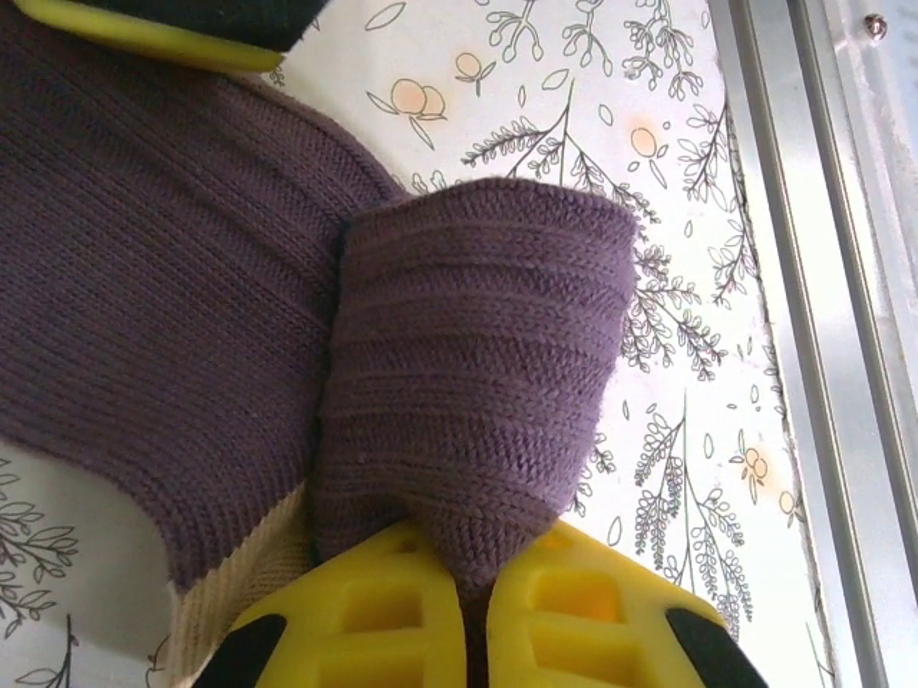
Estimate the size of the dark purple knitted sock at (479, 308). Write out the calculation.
True size ~ 4.9 cm
Edge pixels: (429, 535), (508, 181)
Apparent size = sqrt((508 - 429)**2 + (535 - 181)**2) = 363 px
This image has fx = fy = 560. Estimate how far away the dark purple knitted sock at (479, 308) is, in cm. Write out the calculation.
Depth = focal length * true size / apparent size = 560 * 4.9 / 363 = 7.6 cm
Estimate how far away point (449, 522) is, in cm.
7.1
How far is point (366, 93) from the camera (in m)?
0.129
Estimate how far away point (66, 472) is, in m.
0.094
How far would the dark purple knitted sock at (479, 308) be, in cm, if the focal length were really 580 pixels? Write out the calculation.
Depth = focal length * true size / apparent size = 580 * 4.9 / 363 = 7.8 cm
